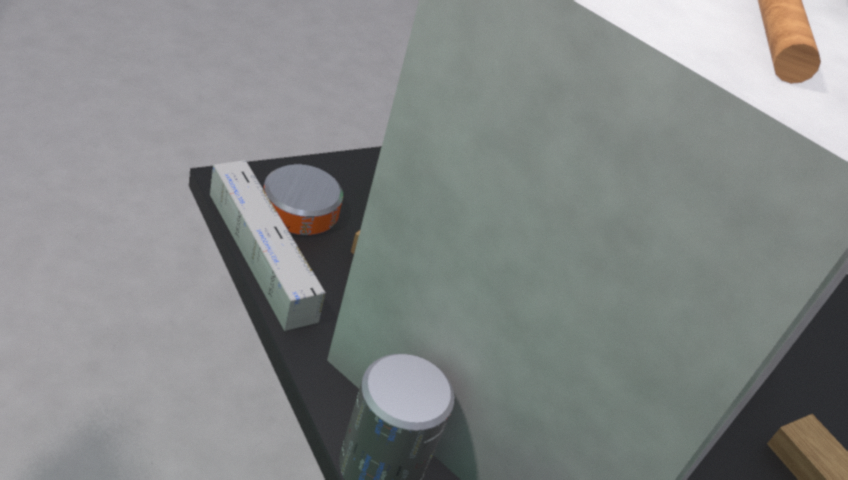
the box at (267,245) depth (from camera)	34.5 in
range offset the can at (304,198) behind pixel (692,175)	17.0 in
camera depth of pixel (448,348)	28.4 in
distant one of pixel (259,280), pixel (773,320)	Pixel (259,280)
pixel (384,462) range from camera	27.7 in
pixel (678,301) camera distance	22.1 in
